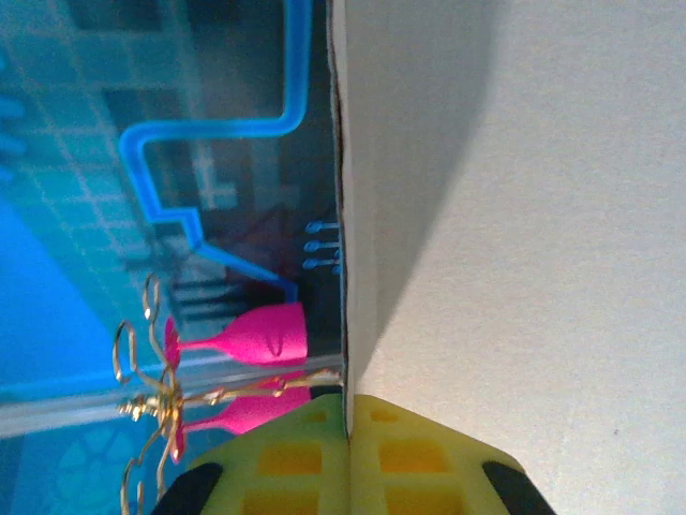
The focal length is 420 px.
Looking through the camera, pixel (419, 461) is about 72 millimeters away.
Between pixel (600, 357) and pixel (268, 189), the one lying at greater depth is pixel (268, 189).
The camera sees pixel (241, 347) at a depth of 521 millimeters.
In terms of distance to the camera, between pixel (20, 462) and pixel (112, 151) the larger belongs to pixel (20, 462).
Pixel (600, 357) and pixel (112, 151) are 365 millimeters apart.
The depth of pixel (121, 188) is 376 millimeters.
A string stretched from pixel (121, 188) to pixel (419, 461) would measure 385 millimeters.
